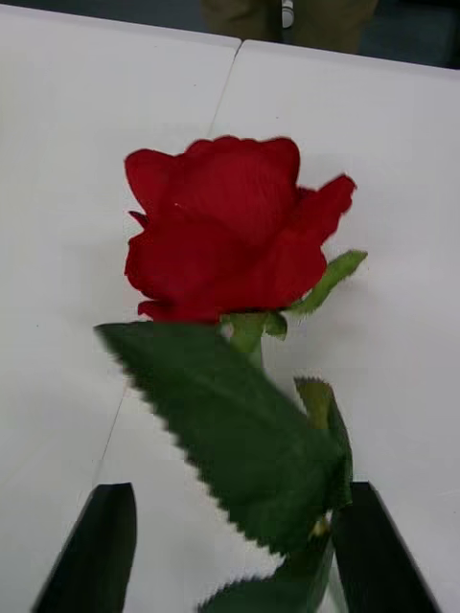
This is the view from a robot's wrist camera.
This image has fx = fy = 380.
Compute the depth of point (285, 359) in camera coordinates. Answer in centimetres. 17.5
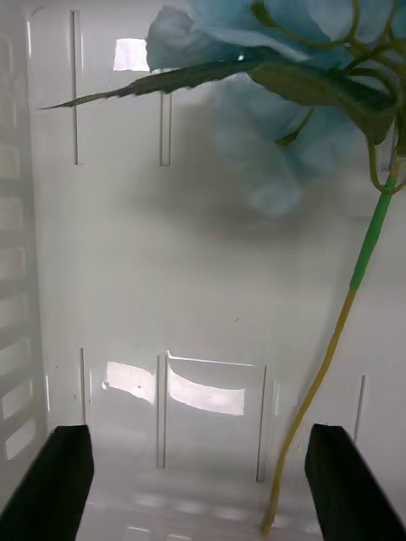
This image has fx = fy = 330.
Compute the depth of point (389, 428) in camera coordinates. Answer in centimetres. 17.8
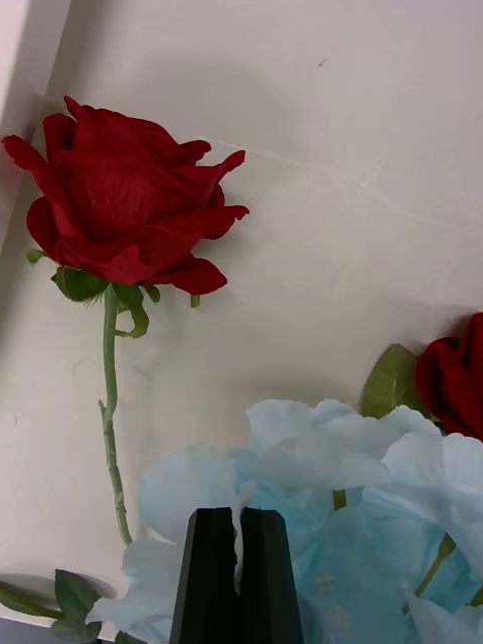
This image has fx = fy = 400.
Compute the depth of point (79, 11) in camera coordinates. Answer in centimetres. 15.6
